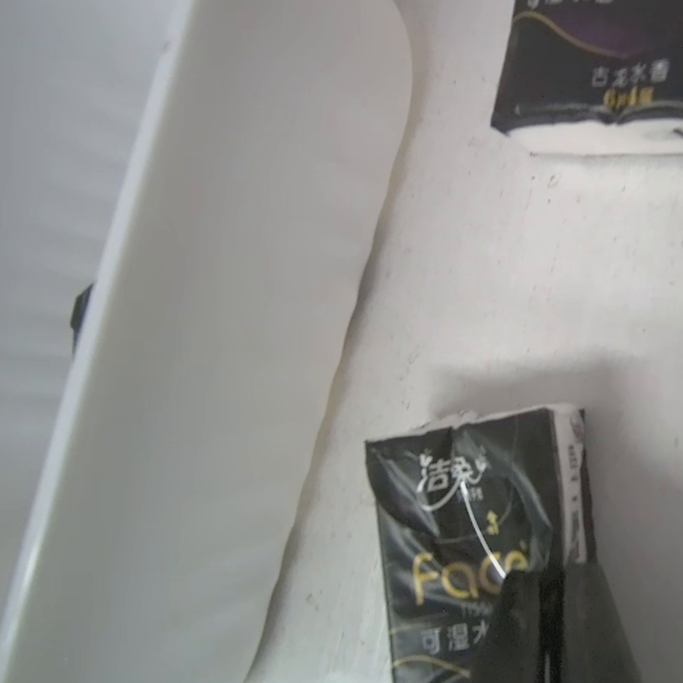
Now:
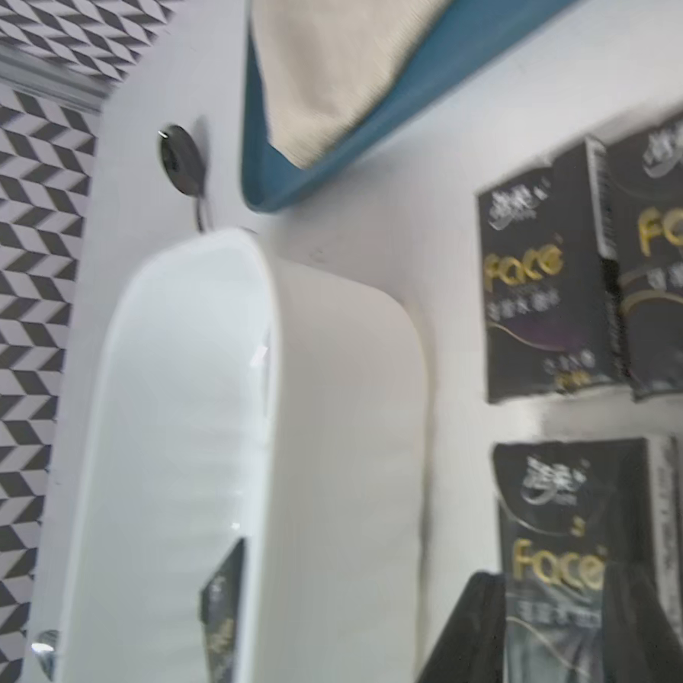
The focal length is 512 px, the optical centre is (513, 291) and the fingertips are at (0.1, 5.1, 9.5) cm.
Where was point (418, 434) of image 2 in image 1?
[382, 175]
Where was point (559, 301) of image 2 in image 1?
out of view
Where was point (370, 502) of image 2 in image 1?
[307, 221]
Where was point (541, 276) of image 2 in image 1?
out of view
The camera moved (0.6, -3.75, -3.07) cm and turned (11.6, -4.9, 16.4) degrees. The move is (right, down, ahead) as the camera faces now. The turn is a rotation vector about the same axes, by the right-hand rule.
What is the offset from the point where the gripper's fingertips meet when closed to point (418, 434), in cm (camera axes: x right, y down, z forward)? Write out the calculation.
In image 1: (382, 175)
Lens distortion: small, but non-square pixels can throw off triangulation
Depth by eye ≈ 17.1 cm
Right of the camera ≈ -3.2 cm
Down from the camera ≈ 4.5 cm
From the fingertips = (right, down, depth) - fingertips = (-3.2, 4.5, 17.1) - (0.1, 5.1, 9.5) = (-3.3, -0.6, 7.6) cm
Between the fingers? no
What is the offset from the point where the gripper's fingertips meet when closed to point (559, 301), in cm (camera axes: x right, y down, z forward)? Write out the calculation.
In image 1: out of view, so can't triangulate
Depth by eye ≈ 12.6 cm
Right of the camera = (x - centre x) × depth / focal length = (559 - 513) × 12.6 / 512 = 1.1 cm
Down from the camera = (y - centre y) × depth / focal length = (301 - 291) × 12.6 / 512 = 0.2 cm
From the fingertips = (right, down, depth) - fingertips = (1.1, 0.2, 12.6) - (0.1, 5.1, 9.5) = (1.0, -4.9, 3.1) cm
Between the fingers? no
